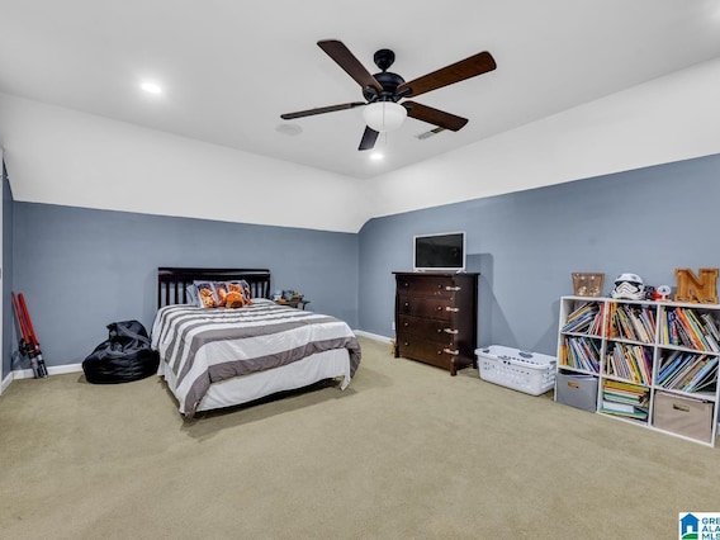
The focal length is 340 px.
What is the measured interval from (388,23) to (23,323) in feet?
14.8

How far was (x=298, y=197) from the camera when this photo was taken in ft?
16.9

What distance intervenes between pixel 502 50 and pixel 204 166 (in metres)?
3.37

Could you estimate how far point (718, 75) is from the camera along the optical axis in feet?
8.34

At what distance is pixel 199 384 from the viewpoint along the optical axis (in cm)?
255

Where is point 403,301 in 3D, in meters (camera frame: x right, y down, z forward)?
(0.59, 0.43, 4.72)

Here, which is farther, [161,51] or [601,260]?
[601,260]

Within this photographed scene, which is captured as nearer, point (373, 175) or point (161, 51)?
point (161, 51)

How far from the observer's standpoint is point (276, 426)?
2656mm

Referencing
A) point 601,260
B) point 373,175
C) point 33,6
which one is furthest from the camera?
point 373,175

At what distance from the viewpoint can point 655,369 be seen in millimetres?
2853

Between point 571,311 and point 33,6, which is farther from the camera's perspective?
point 571,311

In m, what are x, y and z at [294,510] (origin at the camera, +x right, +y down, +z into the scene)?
(-0.34, 1.25, 1.76)

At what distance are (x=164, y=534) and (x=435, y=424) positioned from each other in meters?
1.98

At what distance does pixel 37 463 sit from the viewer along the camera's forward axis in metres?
2.04

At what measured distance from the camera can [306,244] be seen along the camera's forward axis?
583 cm

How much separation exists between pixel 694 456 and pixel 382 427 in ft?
6.96

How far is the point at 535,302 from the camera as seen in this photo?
399 centimetres

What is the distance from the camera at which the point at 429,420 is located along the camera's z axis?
2878 mm

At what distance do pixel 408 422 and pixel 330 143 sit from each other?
3062 mm

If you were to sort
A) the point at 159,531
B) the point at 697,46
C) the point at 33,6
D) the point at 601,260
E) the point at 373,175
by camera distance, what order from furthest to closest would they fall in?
the point at 373,175 > the point at 601,260 > the point at 697,46 > the point at 33,6 > the point at 159,531

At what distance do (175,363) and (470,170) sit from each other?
3844 mm

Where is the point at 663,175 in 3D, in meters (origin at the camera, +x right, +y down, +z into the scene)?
(2.64, -0.82, 3.09)
